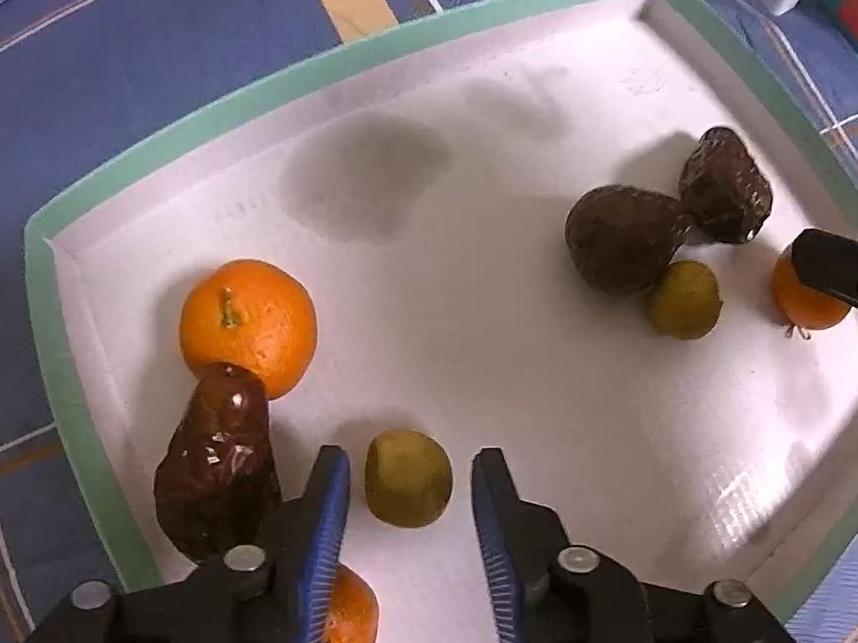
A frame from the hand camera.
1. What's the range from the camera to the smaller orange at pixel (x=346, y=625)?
~0.108 meters
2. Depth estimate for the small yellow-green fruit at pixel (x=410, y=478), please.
~0.123 meters
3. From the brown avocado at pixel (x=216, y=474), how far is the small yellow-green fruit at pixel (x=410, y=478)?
~0.047 meters
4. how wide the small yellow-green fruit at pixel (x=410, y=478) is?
~0.023 meters
